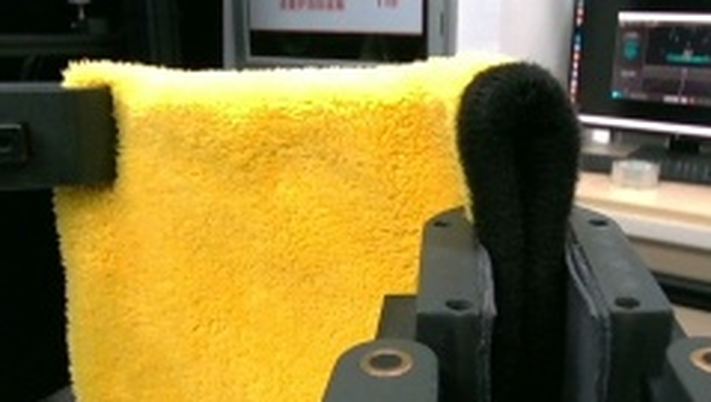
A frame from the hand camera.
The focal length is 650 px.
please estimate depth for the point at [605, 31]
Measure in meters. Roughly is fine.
1.6
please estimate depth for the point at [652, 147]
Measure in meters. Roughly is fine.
1.7
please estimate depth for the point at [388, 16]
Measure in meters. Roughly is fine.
1.5
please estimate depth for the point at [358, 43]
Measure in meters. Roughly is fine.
1.5
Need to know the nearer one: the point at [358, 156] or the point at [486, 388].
point at [486, 388]
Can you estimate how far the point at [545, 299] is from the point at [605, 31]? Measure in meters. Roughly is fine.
1.7
